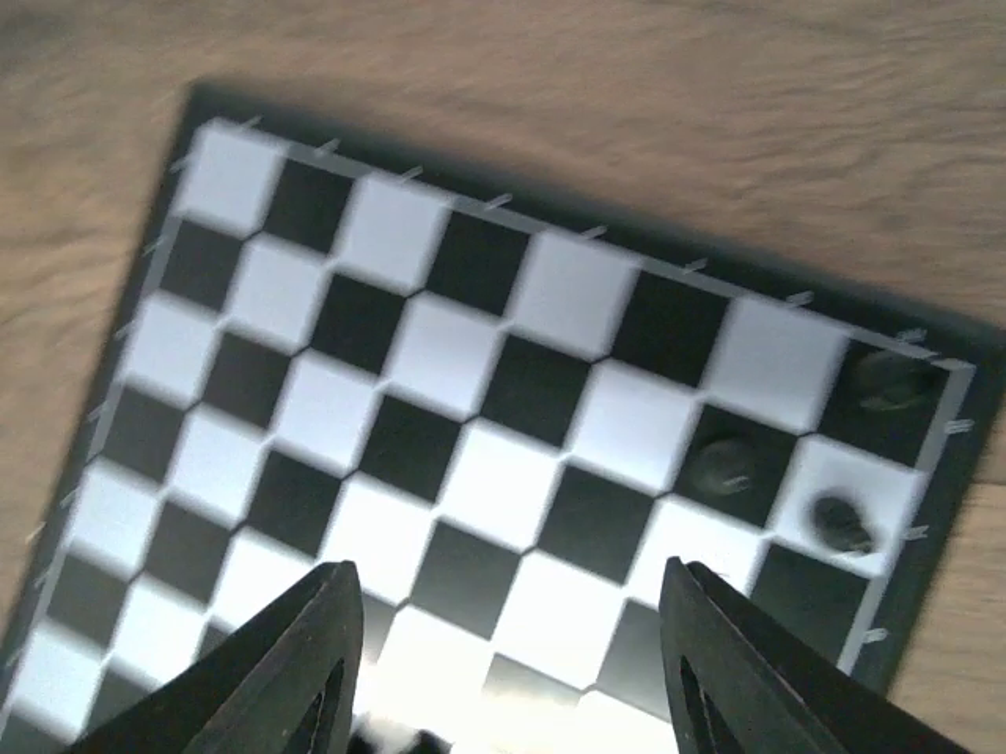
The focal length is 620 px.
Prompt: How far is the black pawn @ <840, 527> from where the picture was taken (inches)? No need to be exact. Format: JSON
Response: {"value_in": 7}

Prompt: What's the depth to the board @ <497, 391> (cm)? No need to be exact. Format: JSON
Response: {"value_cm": 19}

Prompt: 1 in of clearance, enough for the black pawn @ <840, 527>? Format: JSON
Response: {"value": true}

